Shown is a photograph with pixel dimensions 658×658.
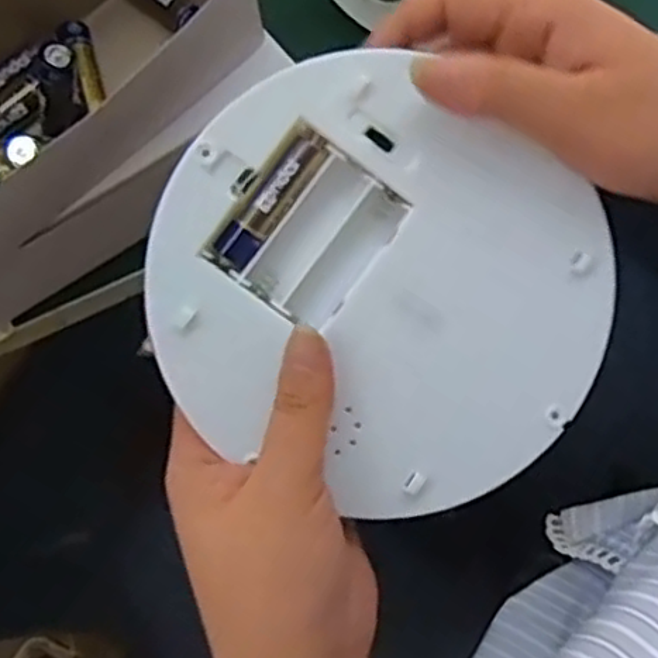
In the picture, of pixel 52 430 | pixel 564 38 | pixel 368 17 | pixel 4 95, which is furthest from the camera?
pixel 52 430

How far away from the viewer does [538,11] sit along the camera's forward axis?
27.0 centimetres

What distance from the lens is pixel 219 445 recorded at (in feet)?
0.95

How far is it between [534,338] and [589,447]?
267 mm

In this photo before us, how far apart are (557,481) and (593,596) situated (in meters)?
0.18

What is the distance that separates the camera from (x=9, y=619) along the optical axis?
1.04 m

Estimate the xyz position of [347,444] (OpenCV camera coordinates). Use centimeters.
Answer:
(0.7, 3.9, 29.4)

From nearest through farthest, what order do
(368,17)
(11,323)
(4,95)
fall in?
(4,95) → (11,323) → (368,17)

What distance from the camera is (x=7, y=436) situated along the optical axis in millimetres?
1108

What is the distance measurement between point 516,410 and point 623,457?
26.8 centimetres

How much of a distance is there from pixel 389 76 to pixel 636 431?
33.9 centimetres

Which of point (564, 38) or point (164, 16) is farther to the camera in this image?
point (164, 16)

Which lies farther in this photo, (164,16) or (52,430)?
(52,430)

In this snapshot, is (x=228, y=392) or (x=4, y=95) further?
(x=4, y=95)

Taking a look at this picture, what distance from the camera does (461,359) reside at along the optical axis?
0.29 m

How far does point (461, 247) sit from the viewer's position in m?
0.29

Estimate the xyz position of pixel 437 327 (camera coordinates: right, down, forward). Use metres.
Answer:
(0.037, -0.001, 0.291)

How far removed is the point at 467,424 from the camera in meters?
0.29

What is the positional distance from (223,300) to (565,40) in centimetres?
13.8

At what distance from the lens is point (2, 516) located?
1.08m

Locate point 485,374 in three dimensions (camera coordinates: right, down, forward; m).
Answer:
(0.054, 0.015, 0.294)

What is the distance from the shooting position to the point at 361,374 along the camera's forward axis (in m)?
0.29

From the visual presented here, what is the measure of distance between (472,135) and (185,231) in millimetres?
99
